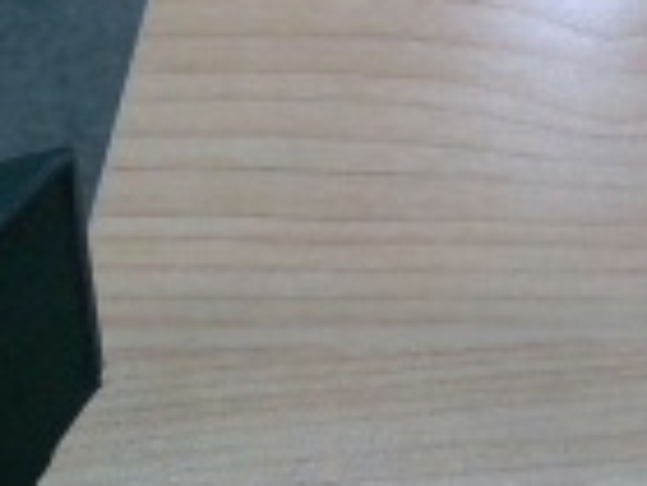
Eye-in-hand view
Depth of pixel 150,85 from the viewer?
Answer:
Somewhere near 188 mm.
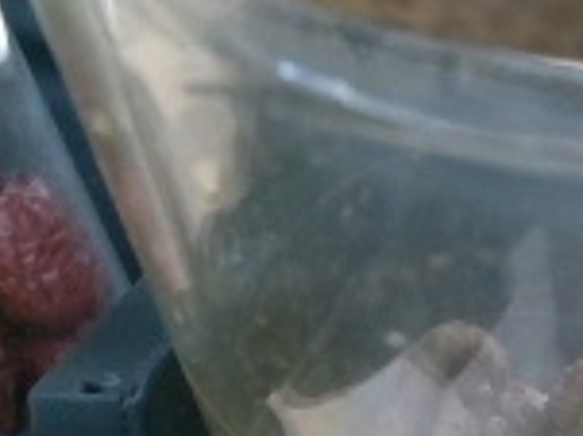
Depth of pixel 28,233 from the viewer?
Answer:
Somewhere near 160 mm.
